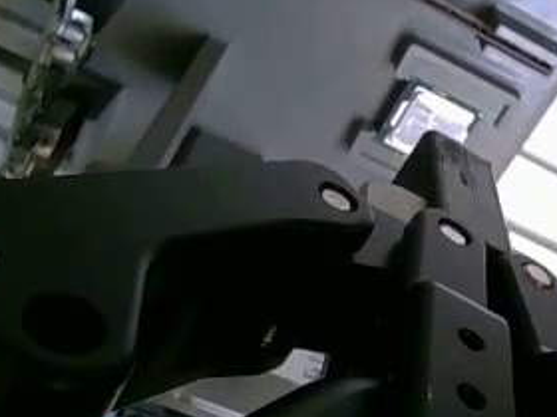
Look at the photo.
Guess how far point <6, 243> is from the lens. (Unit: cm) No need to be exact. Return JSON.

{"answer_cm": 8}

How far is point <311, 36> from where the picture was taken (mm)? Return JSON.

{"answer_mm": 349}

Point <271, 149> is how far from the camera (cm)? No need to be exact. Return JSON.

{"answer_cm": 38}

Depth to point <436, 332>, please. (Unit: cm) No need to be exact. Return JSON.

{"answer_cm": 9}

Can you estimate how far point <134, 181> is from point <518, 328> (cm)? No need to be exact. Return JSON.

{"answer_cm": 6}

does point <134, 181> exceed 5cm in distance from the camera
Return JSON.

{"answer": true}

